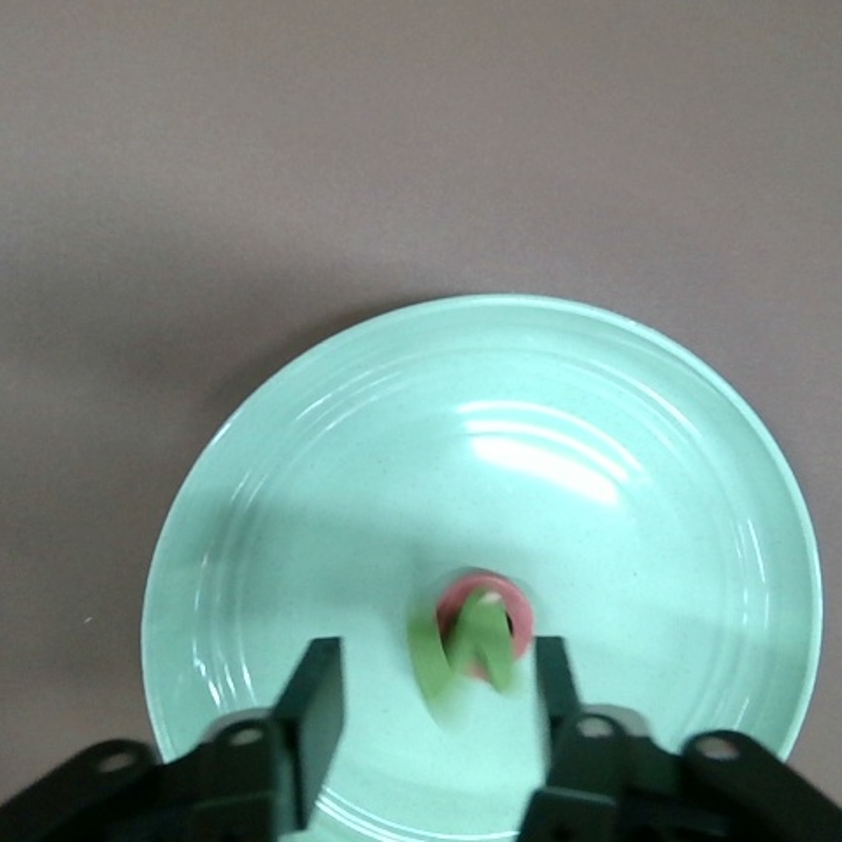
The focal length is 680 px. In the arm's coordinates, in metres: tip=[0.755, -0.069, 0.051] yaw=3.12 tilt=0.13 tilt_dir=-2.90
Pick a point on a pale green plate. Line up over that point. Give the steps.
Pale green plate: pixel (267, 509)
Where the gripper would land: (426, 606)
Gap right in the image ≈ -0.045 m
Gap up in the image ≈ 0.033 m
Image right, in the arm's axes = (cos(yaw), sin(yaw)) = (cos(3.12), sin(3.12)) = (-1.000, 0.022)
Image up, in the arm's axes = (-sin(yaw), cos(yaw)) = (-0.022, -1.000)
Move = gap right · image right + gap up · image up = -0.045 · (-1.000, 0.022) + 0.033 · (-0.022, -1.000) = (0.044, -0.034) m
New position = tip + move = (0.755, -0.069) + (0.044, -0.034) = (0.799, -0.103) m
Distance to move = √(0.044² + (-0.034)²) = 0.056 m
Lined up before moving (within 0.02 m)? 0.056 ≥ 0.02, so no
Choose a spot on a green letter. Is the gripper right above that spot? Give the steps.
Green letter: pixel (474, 646)
Where the gripper would land: (426, 606)
Gap right in the image ≈ 0.014 m
Gap up in the image ≈ -0.012 m
Image right, in the arm's axes = (cos(yaw), sin(yaw)) = (cos(3.12), sin(3.12)) = (-1.000, 0.022)
Image up, in the arm's axes = (-sin(yaw), cos(yaw)) = (-0.022, -1.000)
Move = gap right · image right + gap up · image up = 0.014 · (-1.000, 0.022) + (-0.012) · (-0.022, -1.000) = (-0.014, 0.012) m
New position = tip + move = (0.755, -0.069) + (-0.014, 0.012) = (0.741, -0.057) m
Distance to move = √((-0.014)² + 0.012²) = 0.018 m
Lined up (within 0.02 m)? 0.018 < 0.02, so yes
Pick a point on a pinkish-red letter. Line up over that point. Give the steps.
Pinkish-red letter: pixel (511, 602)
Where the gripper would land: (426, 606)
Gap right in the image ≈ 0.026 m
Gap up in the image ≈ 0.001 m
Image right, in the arm's axes = (cos(yaw), sin(yaw)) = (cos(3.12), sin(3.12)) = (-1.000, 0.022)
Image up, in the arm's axes = (-sin(yaw), cos(yaw)) = (-0.022, -1.000)
Move = gap right · image right + gap up · image up = 0.026 · (-1.000, 0.022) + 0.001 · (-0.022, -1.000) = (-0.026, 0.000) m
New position = tip + move = (0.755, -0.069) + (-0.026, 0.000) = (0.729, -0.069) m
Distance to move = √((-0.026)² + 0.000²) = 0.026 m
Lined up before moving (within 0.02 m)? 0.026 ≥ 0.02, so no
